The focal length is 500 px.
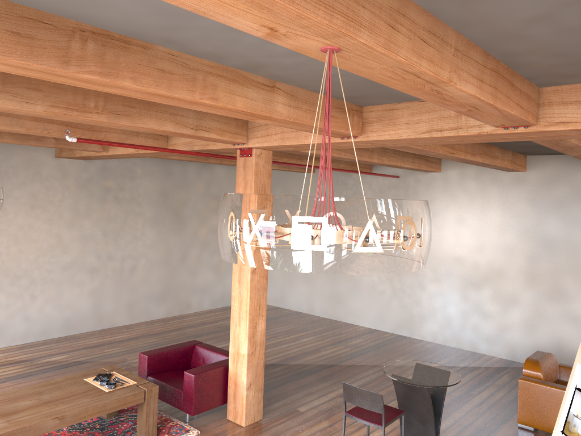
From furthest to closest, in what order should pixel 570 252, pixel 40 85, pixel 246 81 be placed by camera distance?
1. pixel 570 252
2. pixel 40 85
3. pixel 246 81

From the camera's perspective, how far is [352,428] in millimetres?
5619

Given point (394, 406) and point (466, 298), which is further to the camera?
point (466, 298)

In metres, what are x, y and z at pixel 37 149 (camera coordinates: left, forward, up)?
(4.19, 8.32, 0.76)

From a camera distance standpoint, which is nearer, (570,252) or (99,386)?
(99,386)

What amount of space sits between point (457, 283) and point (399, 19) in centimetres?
772

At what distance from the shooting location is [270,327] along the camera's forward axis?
32.4 feet

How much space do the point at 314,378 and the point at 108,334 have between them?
4005 millimetres

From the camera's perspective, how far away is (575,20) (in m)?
2.26

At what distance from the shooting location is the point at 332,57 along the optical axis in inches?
80.7

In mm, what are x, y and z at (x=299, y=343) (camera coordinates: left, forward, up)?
(-164, 8823, -2614)

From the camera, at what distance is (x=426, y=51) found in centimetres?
222

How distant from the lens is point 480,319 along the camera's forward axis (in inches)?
341

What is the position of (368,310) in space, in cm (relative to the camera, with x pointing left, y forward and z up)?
(-157, 1014, -233)

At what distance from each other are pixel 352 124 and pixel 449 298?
18.9ft

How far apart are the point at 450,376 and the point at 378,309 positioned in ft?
17.3

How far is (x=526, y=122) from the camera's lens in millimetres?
3467

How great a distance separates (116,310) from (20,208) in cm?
263

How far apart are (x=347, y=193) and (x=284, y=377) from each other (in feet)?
14.8

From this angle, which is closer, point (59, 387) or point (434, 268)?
point (59, 387)

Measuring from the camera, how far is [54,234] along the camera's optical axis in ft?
28.1

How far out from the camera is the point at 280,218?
157 cm

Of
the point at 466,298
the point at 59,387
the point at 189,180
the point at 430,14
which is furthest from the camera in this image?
the point at 189,180
